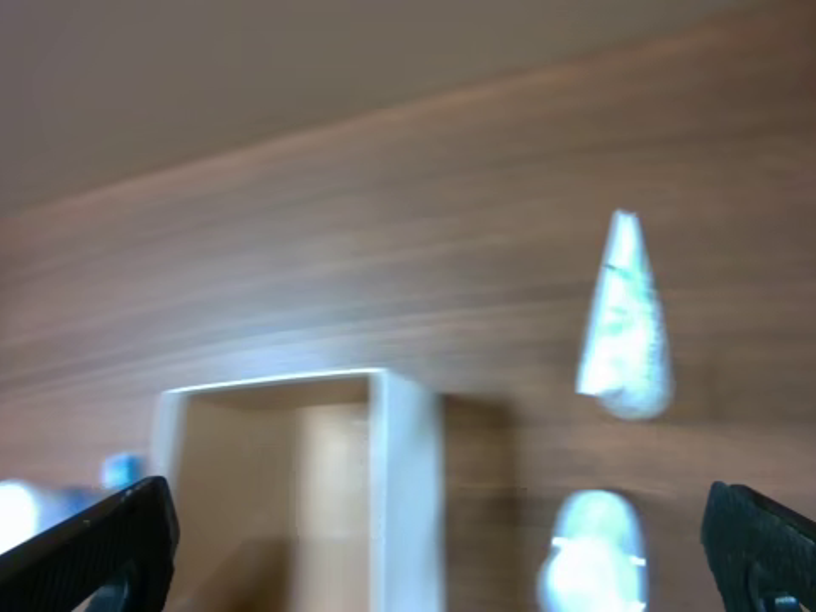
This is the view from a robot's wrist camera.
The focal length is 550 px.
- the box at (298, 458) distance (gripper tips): 41.4 centimeters.
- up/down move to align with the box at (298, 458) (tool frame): 24.7 centimeters down.
